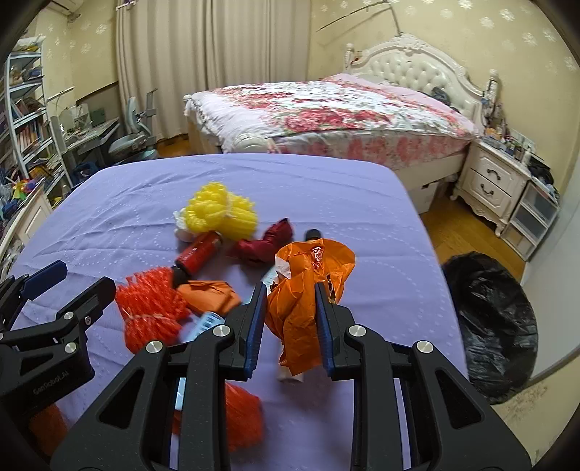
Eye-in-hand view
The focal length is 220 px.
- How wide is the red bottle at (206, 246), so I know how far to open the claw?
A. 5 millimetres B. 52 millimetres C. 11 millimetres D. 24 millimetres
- D
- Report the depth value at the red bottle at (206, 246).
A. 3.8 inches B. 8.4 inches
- B
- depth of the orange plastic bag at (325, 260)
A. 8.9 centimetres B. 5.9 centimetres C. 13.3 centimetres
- C
